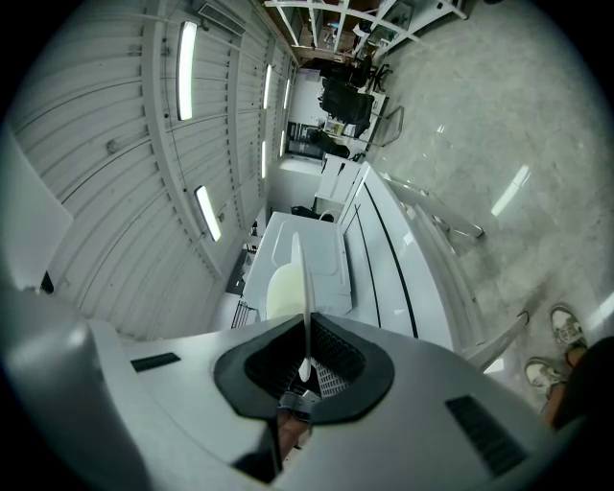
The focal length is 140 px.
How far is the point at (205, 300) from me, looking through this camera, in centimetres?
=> 290.6
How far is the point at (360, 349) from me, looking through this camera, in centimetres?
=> 6.2
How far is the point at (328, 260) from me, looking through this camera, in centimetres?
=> 37.4
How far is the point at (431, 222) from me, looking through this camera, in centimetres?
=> 36.0
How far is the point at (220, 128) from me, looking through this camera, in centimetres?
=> 214.8
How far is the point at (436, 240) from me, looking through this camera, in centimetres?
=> 32.9
